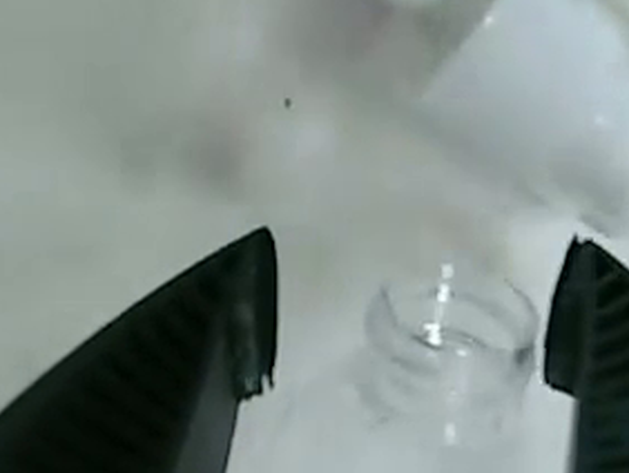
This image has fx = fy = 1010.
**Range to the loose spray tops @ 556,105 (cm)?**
13.2

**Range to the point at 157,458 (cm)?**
9.9

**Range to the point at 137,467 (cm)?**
9.8

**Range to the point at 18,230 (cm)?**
14.0

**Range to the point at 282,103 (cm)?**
13.2

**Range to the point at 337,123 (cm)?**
13.4

